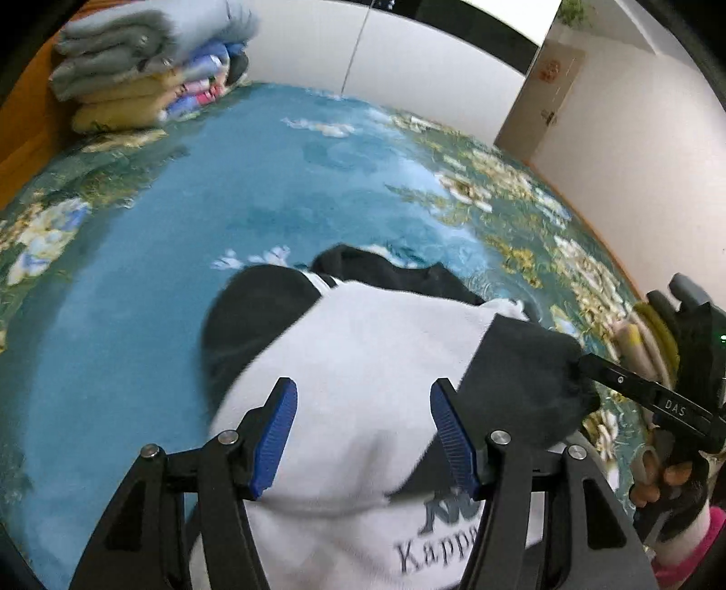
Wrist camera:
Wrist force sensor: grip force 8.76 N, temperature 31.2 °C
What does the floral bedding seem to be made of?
Soft woven fabric
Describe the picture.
A black and white garment lies on a bed with blue floral bedding, in front of a gripper with blue pads, with folded textiles nearby and a hand holding another device at the right.
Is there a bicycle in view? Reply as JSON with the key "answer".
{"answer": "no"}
Does the camera see the shirt at x=363, y=363 from a shorter distance than the bed at x=159, y=250?
yes
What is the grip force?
The grip force is 8.76 N.
